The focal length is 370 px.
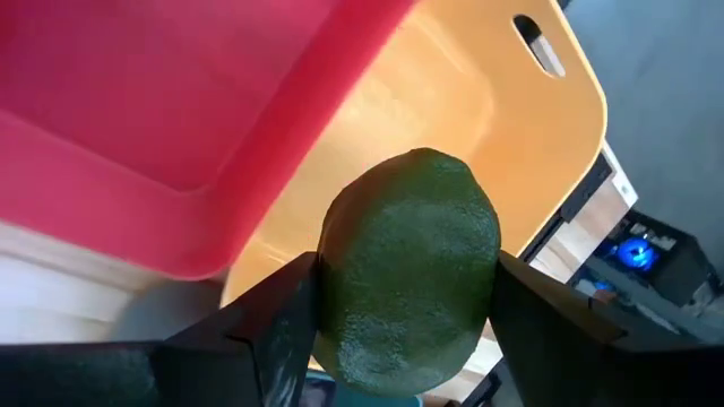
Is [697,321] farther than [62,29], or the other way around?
[697,321]

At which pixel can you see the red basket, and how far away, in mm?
(170, 124), 183 mm

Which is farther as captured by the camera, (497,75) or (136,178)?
(497,75)

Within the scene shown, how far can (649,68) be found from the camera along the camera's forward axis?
1483mm

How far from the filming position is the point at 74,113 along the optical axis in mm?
165

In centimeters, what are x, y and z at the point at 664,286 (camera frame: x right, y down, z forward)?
(116.5, 31.7, 142.5)

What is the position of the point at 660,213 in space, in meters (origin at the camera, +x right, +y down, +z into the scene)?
(1.651, 0.043, 2.051)

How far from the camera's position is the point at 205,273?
15.2 cm

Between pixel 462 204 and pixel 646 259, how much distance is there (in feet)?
5.765

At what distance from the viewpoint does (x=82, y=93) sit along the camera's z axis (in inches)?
6.42

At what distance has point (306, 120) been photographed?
0.518 ft

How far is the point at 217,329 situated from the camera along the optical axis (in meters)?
0.062

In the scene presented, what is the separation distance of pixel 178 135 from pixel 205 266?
0.075 m

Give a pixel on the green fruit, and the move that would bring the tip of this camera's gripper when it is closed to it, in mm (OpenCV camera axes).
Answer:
(407, 266), offset (0, -3, -18)

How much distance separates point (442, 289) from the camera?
0.093 m

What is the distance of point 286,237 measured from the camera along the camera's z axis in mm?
239

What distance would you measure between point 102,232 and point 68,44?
84 mm

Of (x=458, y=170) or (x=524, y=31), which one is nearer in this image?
(x=458, y=170)

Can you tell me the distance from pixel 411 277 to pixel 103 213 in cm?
13.0
